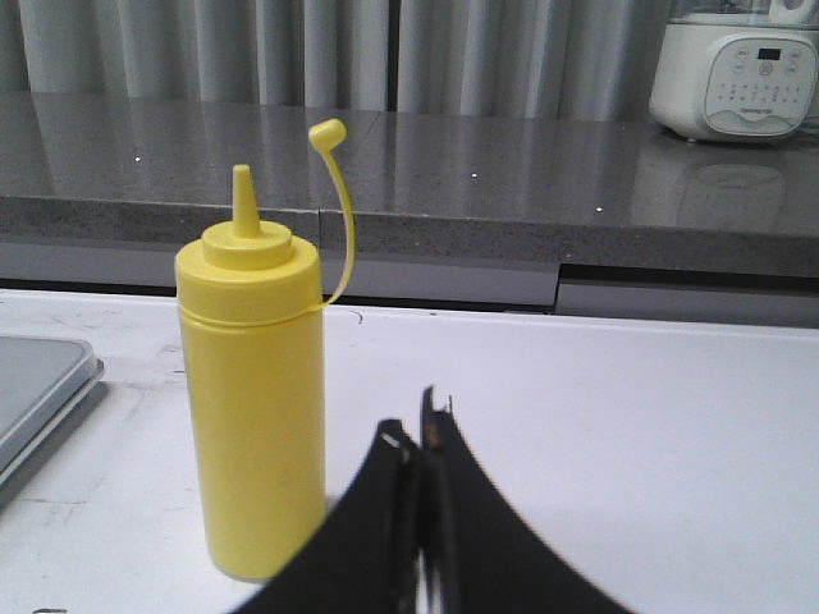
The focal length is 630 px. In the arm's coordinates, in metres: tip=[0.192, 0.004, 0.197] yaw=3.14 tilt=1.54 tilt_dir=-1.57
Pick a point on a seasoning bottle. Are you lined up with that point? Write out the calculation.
Seasoning bottle: pixel (251, 397)
Going straight down, the gripper lands: below the picture
Error right in the picture ~ -0.069 m
Error up in the picture ~ 0.136 m
Picture right, in the arm's axes = (cos(yaw), sin(yaw)) = (cos(3.14), sin(3.14)) = (-1.000, 0.002)
Picture up, in the arm's axes = (-sin(yaw), cos(yaw)) = (-0.002, -1.000)
Move = error right * picture right + error up * picture up = -0.069 * (-1.000, 0.002) + 0.136 * (-0.002, -1.000) = (0.069, -0.136) m
Target = tip + move = (0.192, 0.004) + (0.069, -0.136) = (0.261, -0.132) m
Length of the move = sqrt(0.069**2 + (-0.136)**2) = 0.153 m
Lined up (within 0.02 m)? 0.153 >= 0.02, so no
